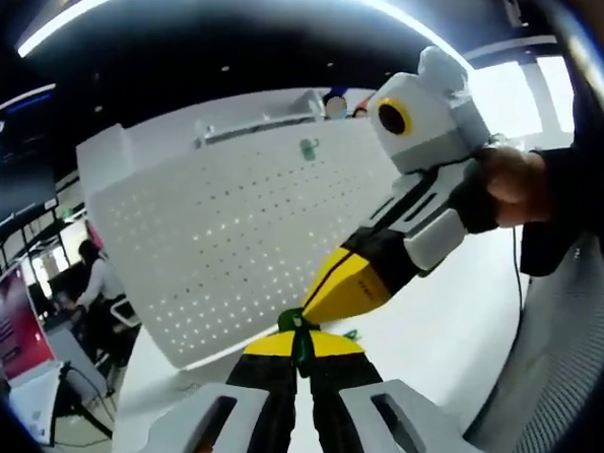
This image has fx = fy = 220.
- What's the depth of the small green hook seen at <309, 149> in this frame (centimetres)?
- 42.1 centimetres.
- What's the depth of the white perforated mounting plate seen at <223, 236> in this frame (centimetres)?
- 35.0 centimetres.
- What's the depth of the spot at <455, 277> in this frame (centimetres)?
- 34.6 centimetres.
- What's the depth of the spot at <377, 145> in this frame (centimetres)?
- 51.3 centimetres.
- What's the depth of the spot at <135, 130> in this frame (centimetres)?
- 200.4 centimetres.
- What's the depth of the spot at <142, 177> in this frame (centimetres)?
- 27.7 centimetres.
